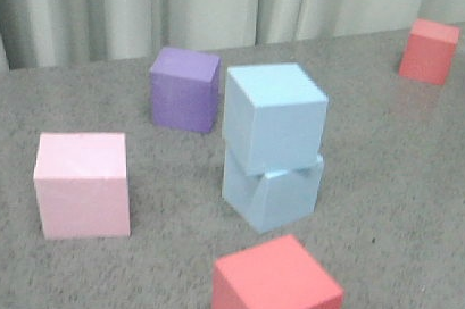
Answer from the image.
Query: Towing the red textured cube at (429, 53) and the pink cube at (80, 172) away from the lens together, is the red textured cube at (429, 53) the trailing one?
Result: No
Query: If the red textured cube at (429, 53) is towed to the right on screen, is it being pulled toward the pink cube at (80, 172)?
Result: No
